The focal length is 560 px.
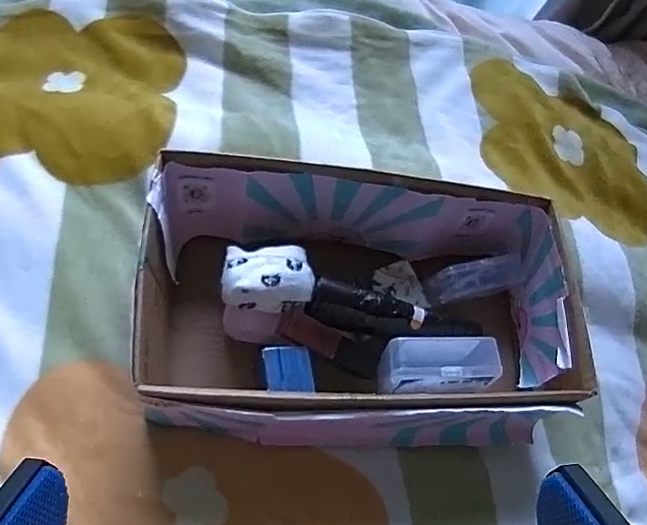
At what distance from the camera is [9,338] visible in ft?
1.267

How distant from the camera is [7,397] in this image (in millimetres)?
360

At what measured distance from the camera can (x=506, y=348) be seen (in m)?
0.470

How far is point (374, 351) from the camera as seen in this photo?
0.427 meters

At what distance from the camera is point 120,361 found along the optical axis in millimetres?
412

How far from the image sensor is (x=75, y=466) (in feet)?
1.176
